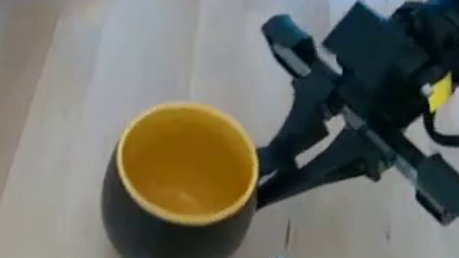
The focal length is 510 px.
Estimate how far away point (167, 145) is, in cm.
34.6
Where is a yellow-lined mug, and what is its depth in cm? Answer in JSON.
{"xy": [181, 179], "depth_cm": 36.5}
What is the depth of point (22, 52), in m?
0.481
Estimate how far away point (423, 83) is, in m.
0.283
